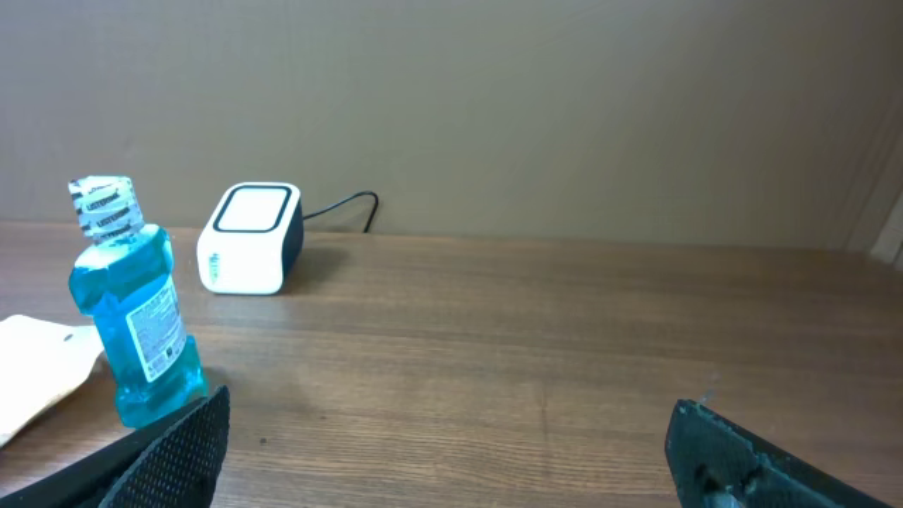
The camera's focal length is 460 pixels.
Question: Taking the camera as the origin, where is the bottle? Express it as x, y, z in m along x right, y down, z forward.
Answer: [-0.197, 0.017, 0.274]

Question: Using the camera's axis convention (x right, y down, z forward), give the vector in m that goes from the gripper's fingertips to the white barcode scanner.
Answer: [-0.202, -0.050, 0.379]

